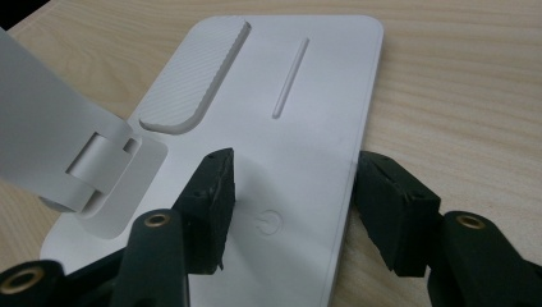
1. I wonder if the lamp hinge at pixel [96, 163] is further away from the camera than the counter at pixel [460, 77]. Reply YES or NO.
NO
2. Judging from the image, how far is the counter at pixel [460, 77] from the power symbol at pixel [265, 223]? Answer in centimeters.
~11.5cm
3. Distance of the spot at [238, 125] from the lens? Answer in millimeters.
~130mm
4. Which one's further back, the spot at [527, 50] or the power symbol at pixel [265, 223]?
the spot at [527, 50]
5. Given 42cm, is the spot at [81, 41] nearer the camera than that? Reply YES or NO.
YES
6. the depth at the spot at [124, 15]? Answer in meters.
~0.275m
